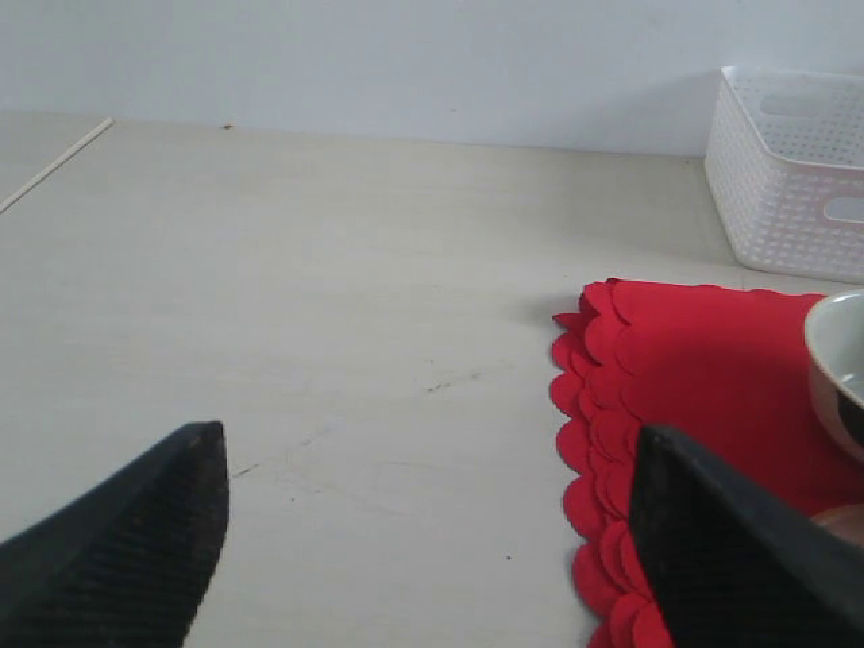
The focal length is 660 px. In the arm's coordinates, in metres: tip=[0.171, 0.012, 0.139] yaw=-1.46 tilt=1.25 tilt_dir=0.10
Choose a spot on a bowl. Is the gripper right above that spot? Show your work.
Bowl: at (834, 320)
Going straight down, the gripper lands: below the picture
Gap right in the picture ≈ 0.199 m
Gap up in the picture ≈ 0.172 m
Picture right, in the arm's axes = (cos(yaw), sin(yaw)) = (cos(-1.46), sin(-1.46)) = (0.111, -0.994)
Picture up, in the arm's axes = (-sin(yaw), cos(yaw)) = (0.994, 0.111)
Move = gap right · picture right + gap up · picture up = 0.199 · (0.111, -0.994) + 0.172 · (0.994, 0.111) = (0.193, -0.179) m
New position = tip + move = (0.171, 0.012) + (0.193, -0.179) = (0.364, -0.167) m
Length of the move = √(0.193² + (-0.179)²) = 0.263 m
Lined up (within 0.02 m)? 0.263 ≥ 0.02, so no
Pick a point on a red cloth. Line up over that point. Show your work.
Red cloth: at (706, 361)
Going straight down, the gripper lands: below the picture
Gap right in the picture ≈ 0.148 m
Gap up in the picture ≈ 0.177 m
Picture right, in the arm's axes = (cos(yaw), sin(yaw)) = (cos(-1.46), sin(-1.46)) = (0.111, -0.994)
Picture up, in the arm's axes = (-sin(yaw), cos(yaw)) = (0.994, 0.111)
Move = gap right · picture right + gap up · picture up = 0.148 · (0.111, -0.994) + 0.177 · (0.994, 0.111) = (0.192, -0.127) m
New position = tip + move = (0.171, 0.012) + (0.192, -0.127) = (0.363, -0.115) m
Length of the move = √(0.192² + (-0.127)²) = 0.230 m
Lined up already (within 0.02 m)? 0.230 ≥ 0.02, so no
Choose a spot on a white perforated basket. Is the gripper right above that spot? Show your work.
White perforated basket: at (785, 161)
Going straight down, the gripper lands: below the picture
Gap right in the picture ≈ 0.214 m
Gap up in the picture ≈ 0.288 m
Picture right, in the arm's axes = (cos(yaw), sin(yaw)) = (cos(-1.46), sin(-1.46)) = (0.111, -0.994)
Picture up, in the arm's axes = (-sin(yaw), cos(yaw)) = (0.994, 0.111)
Move = gap right · picture right + gap up · picture up = 0.214 · (0.111, -0.994) + 0.288 · (0.994, 0.111) = (0.310, -0.181) m
New position = tip + move = (0.171, 0.012) + (0.310, -0.181) = (0.481, -0.169) m
Length of the move = √(0.310² + (-0.181)²) = 0.359 m
Lined up (within 0.02 m)? 0.359 ≥ 0.02, so no
